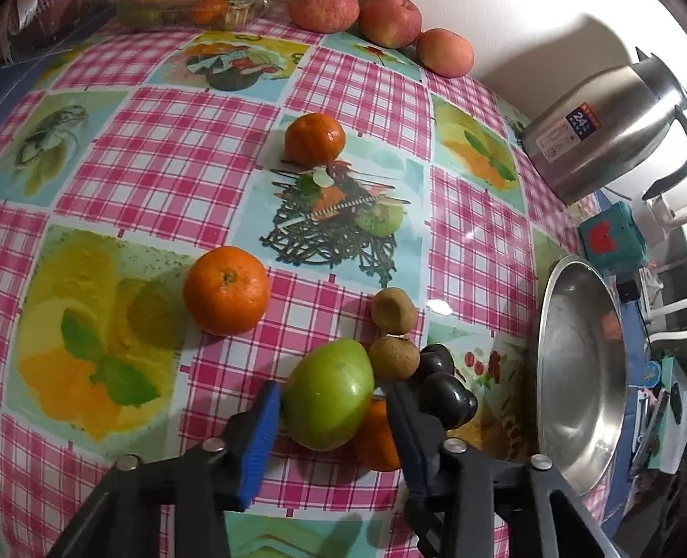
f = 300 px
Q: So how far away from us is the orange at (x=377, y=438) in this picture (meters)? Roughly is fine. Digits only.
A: 0.12
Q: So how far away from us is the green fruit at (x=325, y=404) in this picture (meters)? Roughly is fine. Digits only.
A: 0.11
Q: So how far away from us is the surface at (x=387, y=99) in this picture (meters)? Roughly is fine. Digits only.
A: 0.24
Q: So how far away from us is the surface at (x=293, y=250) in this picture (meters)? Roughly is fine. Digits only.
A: 0.16
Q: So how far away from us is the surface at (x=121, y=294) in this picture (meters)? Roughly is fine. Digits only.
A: 0.12
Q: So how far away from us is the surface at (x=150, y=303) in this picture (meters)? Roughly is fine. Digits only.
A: 0.13
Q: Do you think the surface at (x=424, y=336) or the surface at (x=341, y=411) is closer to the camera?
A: surface at (x=341, y=411)
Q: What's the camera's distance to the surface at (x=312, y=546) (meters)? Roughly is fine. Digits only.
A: 0.11
